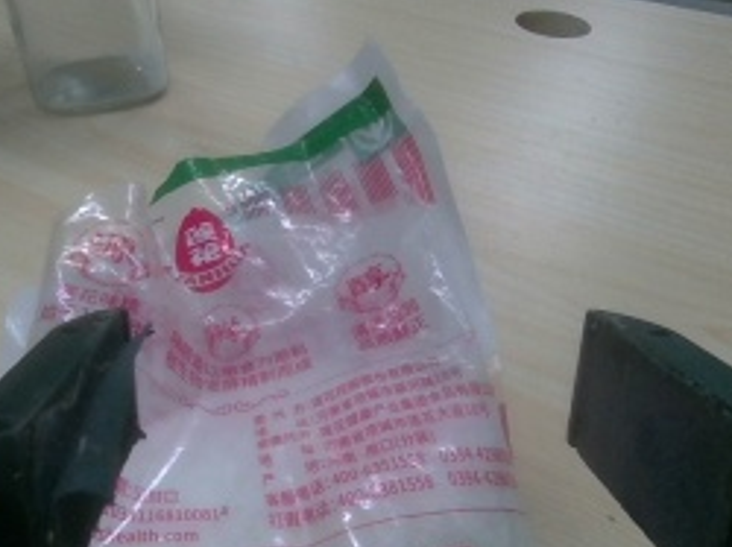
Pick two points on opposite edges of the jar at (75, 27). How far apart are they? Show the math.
Real span ≈ 6.7 cm
Edges: (17, 35), (156, 18)
Apparent span = √((156 − 17)² + (35 − 18)²) = 140 px
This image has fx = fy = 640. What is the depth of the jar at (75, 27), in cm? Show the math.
Distance = focal length × real span / apparent span = 640 × 6.7 / 140 = 30.6 cm
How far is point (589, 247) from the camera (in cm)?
26.3
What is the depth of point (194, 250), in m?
0.191
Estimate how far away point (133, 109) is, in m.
0.340
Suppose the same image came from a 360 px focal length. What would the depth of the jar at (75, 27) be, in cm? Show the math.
Distance = focal length × real span / apparent span = 360 × 6.7 / 140 = 17.2 cm
